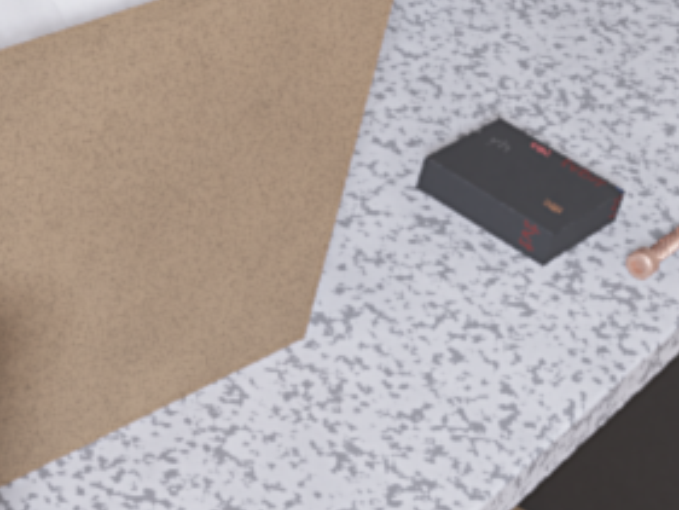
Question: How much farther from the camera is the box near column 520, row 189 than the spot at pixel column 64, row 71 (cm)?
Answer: 36.3

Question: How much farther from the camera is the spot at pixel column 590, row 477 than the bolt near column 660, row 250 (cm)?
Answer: 94.5

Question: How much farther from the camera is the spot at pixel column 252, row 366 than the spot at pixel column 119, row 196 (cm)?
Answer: 15.6

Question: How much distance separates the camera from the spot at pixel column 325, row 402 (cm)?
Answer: 102.9

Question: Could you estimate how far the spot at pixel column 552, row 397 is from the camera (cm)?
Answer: 107.1

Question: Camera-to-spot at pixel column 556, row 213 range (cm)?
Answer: 116.4

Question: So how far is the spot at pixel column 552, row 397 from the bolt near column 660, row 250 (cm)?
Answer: 14.3

